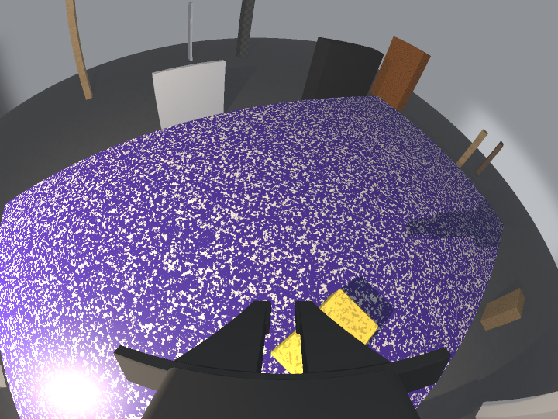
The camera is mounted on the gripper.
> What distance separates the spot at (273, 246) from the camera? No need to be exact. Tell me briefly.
Looks like 289 mm.
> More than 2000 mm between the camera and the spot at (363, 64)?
no
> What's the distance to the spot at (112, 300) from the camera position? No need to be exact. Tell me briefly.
The camera is 202 mm from the spot at (112, 300).
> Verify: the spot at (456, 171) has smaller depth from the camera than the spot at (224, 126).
no
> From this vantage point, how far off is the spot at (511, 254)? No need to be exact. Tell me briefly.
I'd say 1408 mm.
